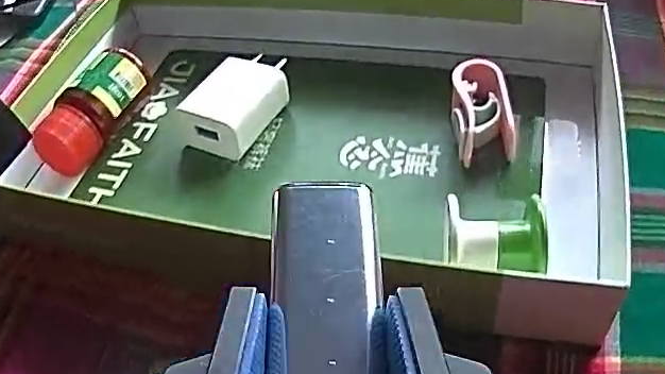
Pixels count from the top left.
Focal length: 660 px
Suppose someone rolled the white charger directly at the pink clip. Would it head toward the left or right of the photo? right
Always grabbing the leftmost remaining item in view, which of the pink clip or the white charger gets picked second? the pink clip
